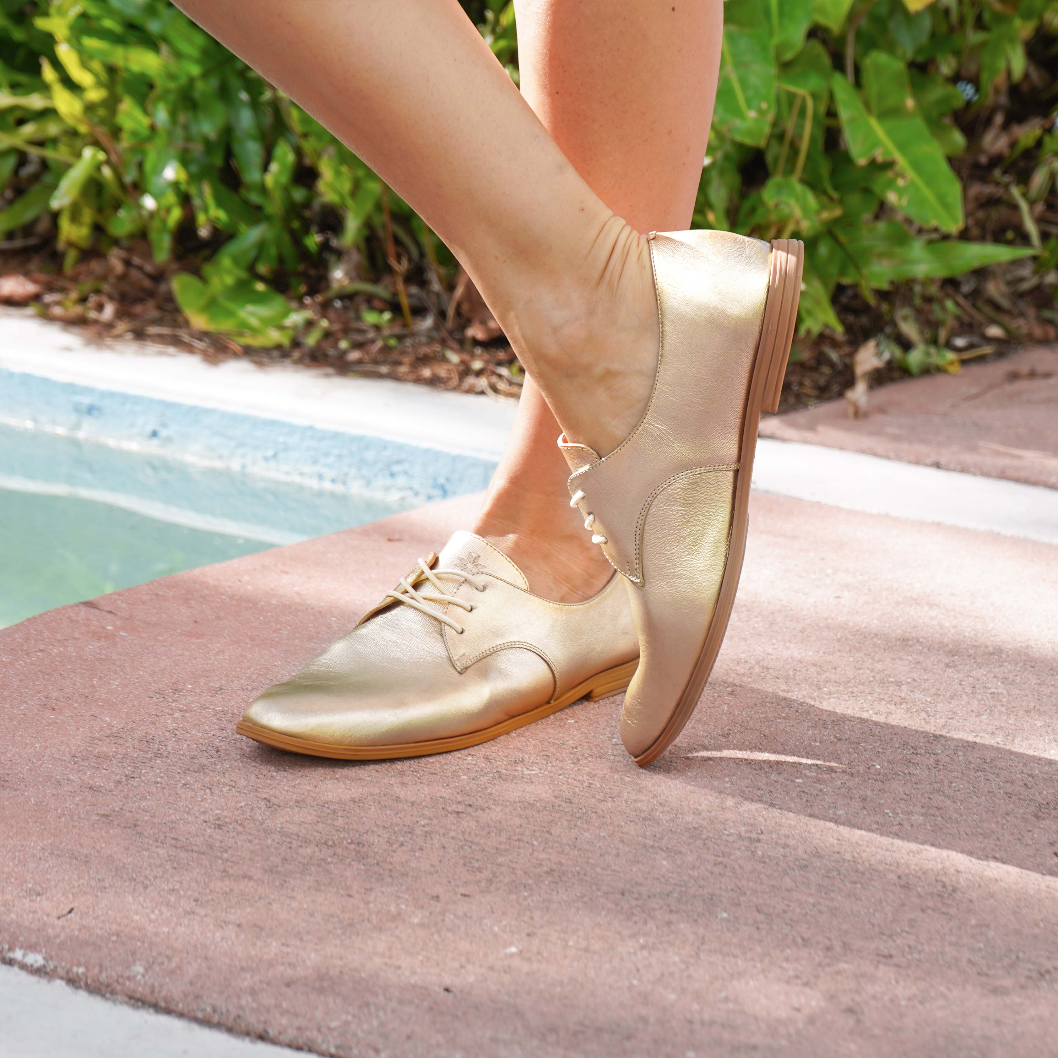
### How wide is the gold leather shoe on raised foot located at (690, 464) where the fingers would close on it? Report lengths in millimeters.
About 93 millimeters.

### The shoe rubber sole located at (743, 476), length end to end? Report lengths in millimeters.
I'd guess 258 millimeters.

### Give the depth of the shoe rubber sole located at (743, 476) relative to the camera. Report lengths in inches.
About 34.4 inches.

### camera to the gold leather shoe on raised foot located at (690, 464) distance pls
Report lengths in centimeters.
About 86.8 centimeters from the camera.

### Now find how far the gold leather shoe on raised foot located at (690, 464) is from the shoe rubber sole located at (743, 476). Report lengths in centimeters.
That's roughly 2.8 centimeters.

